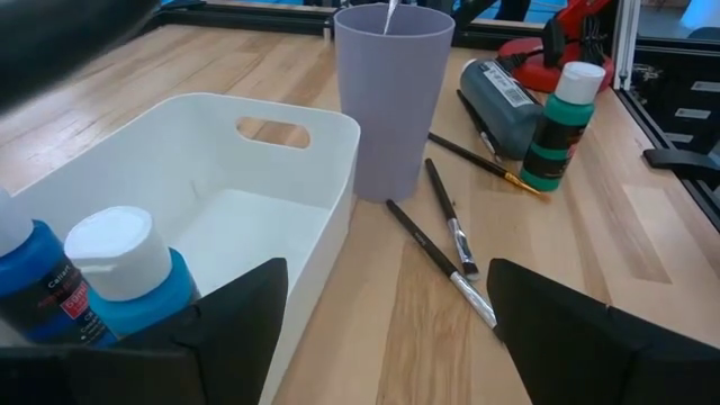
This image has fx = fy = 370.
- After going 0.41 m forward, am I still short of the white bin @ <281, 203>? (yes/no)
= no
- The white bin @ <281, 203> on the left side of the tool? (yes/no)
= yes
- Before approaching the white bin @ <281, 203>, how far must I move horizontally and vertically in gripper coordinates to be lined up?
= 0.074 m to the left; 0.040 m down
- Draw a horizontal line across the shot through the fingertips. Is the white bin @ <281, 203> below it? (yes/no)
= no
